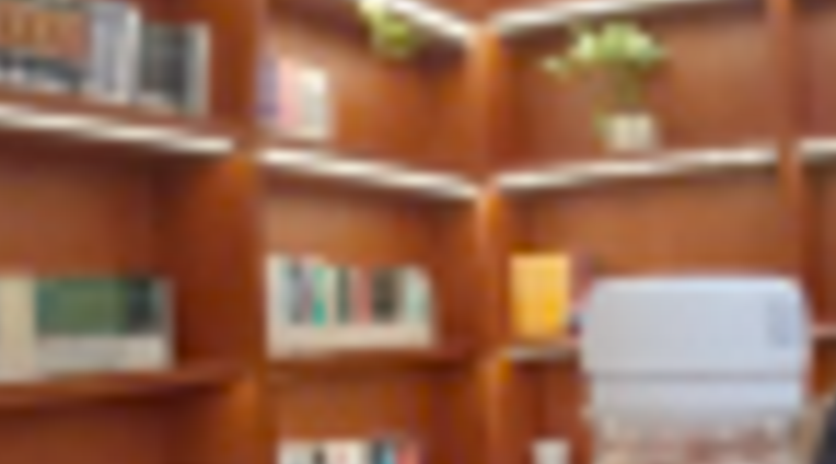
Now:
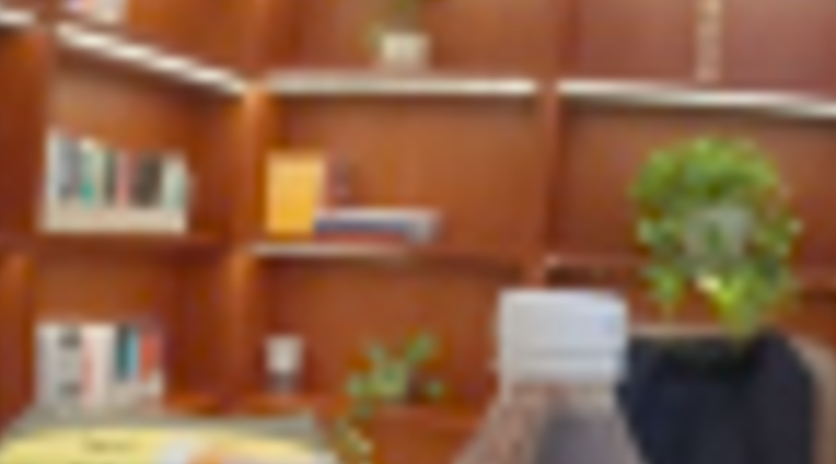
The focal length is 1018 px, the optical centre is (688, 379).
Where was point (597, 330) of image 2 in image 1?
[700, 383]
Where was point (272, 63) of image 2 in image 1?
[501, 163]
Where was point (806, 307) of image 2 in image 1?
out of view
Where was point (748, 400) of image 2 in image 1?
out of view
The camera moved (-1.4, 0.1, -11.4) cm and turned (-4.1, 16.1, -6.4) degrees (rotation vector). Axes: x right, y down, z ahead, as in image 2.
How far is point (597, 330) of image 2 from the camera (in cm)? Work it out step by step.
Same point in image 1: (700, 383)
Lens distortion: small
Without the rotation = (700, 383) rotated by (4.1, -16.1, 6.4) degrees = (411, 293)
Parallax in x = 411 - 597 = -186 px
Pixels from centre = 411 - 688 = -277 px
Depth = (focal length * move right - pixels from centre * move ahead) / parallax = (1018 * (-1.4) - (-277) * (-11.4)) / (-186) = (-1425.2 - 3157.8) / (-186) = -4583 / (-186) = 24.6 cm
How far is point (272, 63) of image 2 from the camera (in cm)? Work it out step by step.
Same point in image 1: (501, 163)
Lens distortion: too large to triangulate
Depth ~ 242.6 cm
